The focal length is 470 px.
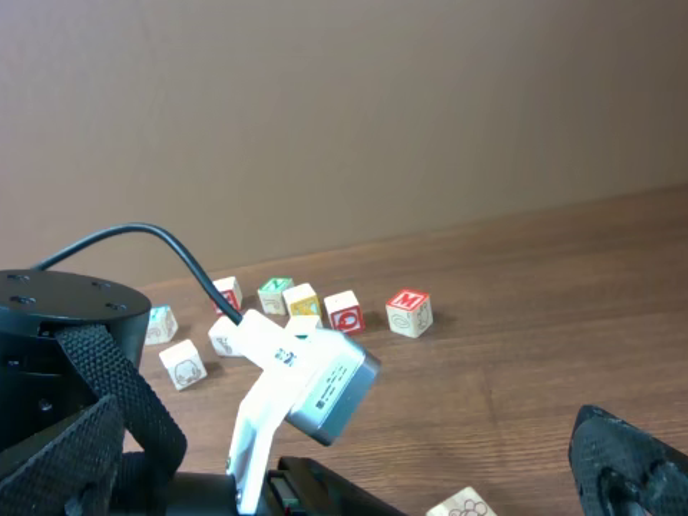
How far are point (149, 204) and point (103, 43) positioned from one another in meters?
0.199

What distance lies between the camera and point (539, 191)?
60.6cm

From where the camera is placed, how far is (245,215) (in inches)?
24.82

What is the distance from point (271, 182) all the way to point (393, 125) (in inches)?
6.80

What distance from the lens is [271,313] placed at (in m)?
0.518

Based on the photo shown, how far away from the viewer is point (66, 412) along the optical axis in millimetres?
150

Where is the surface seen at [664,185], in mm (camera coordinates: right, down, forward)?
(417, -94, 597)

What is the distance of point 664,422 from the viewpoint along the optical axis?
0.961ft

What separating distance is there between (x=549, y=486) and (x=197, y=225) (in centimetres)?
52.1

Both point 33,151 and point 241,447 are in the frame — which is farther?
point 33,151

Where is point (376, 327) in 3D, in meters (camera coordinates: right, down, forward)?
(0.032, 0.068, 0.456)

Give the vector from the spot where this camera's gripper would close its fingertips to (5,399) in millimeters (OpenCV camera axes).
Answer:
(-105, 9, 48)

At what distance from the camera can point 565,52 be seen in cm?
53.2

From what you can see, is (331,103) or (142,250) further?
(142,250)

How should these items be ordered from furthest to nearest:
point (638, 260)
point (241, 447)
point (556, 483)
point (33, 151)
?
point (33, 151)
point (638, 260)
point (556, 483)
point (241, 447)

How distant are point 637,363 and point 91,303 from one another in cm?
36.0

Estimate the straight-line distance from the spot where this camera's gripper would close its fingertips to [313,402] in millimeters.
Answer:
95

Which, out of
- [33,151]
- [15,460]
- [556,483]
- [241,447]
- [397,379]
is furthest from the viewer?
[33,151]

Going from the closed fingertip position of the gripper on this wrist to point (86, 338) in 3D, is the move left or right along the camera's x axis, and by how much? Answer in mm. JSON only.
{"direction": "left", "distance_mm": 82}

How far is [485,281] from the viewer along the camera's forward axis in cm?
48.8

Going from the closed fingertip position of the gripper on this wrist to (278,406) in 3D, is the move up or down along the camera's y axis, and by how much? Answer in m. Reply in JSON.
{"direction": "down", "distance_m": 0.024}

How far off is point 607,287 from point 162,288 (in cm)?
54.4

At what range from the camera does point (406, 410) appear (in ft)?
1.149

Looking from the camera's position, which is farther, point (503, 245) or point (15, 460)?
point (503, 245)

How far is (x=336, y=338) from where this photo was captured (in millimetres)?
194

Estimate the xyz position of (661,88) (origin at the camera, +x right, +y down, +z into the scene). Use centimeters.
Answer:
(37.9, -20.3, 54.6)

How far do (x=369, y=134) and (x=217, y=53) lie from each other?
0.664 ft
